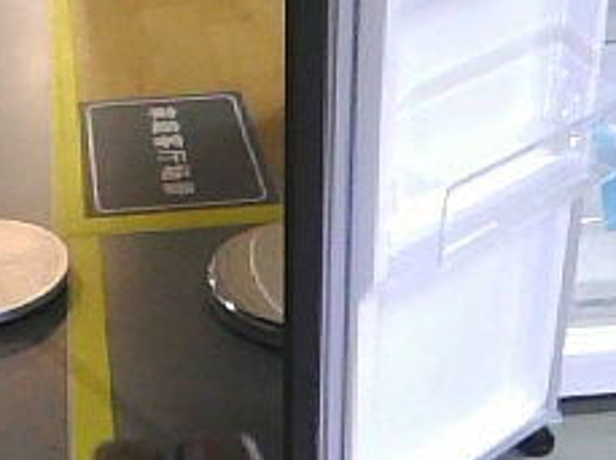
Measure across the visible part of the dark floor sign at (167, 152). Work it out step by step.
True size ~ 29.0 cm
Edge pixels: (86, 159), (257, 146)
Size in the image = sqrt((257 - 86)**2 + (159 - 146)**2) = 171 px
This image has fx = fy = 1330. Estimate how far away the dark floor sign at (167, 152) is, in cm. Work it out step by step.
Distance from the camera = focal length * true size / size in the image = 1330 * 29.0 / 171 = 225.6 cm
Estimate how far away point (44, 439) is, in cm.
156.8
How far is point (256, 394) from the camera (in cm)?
163.0
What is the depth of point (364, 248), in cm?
111.3
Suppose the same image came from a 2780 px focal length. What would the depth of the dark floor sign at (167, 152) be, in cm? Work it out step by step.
Distance from the camera = focal length * true size / size in the image = 2780 * 29.0 / 171 = 471.5 cm
